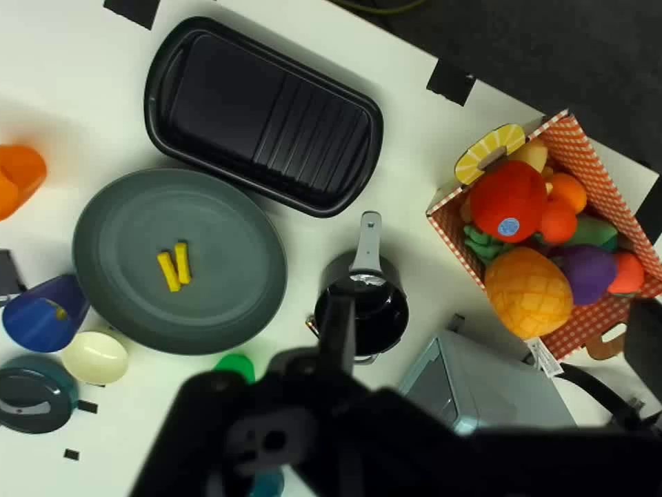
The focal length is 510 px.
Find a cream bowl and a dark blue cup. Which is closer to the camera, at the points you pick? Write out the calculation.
Cream bowl: pixel (95, 357), depth ≈ 66.7 cm
Dark blue cup: pixel (43, 322), depth ≈ 58.4 cm
Compare the depths: 58.4 < 66.7
Closer to the camera: dark blue cup
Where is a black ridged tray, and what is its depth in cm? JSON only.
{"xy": [263, 117], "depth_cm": 57.2}
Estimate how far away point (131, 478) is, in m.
0.784
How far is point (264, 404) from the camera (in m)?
0.111
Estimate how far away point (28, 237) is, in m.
0.616
